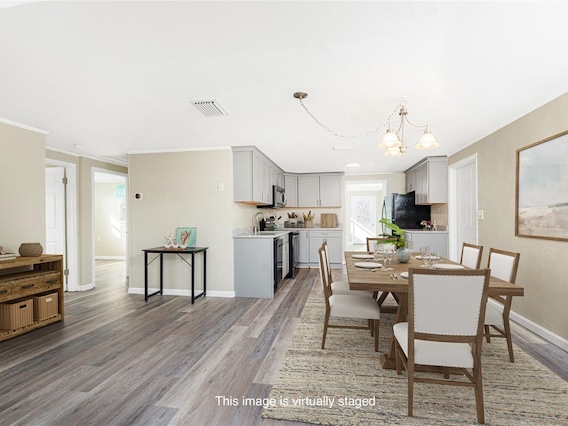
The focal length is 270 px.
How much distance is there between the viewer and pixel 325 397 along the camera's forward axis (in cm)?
179

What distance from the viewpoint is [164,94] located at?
7.85 ft

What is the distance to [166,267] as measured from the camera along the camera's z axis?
4.33 meters

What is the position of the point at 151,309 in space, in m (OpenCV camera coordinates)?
(-1.74, 1.28, 3.66)

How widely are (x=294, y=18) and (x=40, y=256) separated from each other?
359cm

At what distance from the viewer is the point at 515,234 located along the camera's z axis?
9.50ft

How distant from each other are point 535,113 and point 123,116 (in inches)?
167

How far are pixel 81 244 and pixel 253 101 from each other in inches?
160

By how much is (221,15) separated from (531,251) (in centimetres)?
344

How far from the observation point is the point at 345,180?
6.74 m

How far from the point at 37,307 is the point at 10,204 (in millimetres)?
1173

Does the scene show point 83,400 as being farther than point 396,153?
No

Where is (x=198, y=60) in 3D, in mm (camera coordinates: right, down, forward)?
(-571, -1030, 1856)

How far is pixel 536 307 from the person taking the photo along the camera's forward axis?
103 inches

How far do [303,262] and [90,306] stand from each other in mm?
4071

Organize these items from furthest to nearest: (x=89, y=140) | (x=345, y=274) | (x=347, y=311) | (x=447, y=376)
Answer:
(x=345, y=274) → (x=89, y=140) → (x=347, y=311) → (x=447, y=376)

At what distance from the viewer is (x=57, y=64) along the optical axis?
6.45 feet

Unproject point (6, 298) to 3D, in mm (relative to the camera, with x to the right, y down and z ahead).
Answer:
(-2705, 837, 2772)

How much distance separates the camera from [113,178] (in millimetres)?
7321

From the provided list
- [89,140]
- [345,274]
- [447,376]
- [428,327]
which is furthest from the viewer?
[345,274]

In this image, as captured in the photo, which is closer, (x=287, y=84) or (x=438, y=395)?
(x=438, y=395)

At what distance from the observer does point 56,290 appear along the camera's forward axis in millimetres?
3332

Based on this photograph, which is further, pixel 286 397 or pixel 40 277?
pixel 40 277
